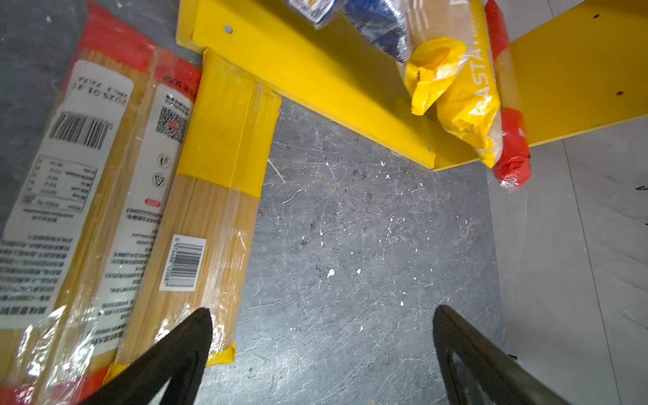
Straight-line distance, pixel (x=221, y=389) to the yellow-ended floor bag at (x=210, y=217): 5.9 inches.
A string stretched from pixel (x=97, y=81) to pixel (x=149, y=192) would measure 3.2 inches.
The camera sees the yellow-ended floor bag at (x=210, y=217) at a depth of 7.8 inches.
The segment joining pixel (x=458, y=267) and pixel (x=344, y=107) has a length of 16.8 inches.
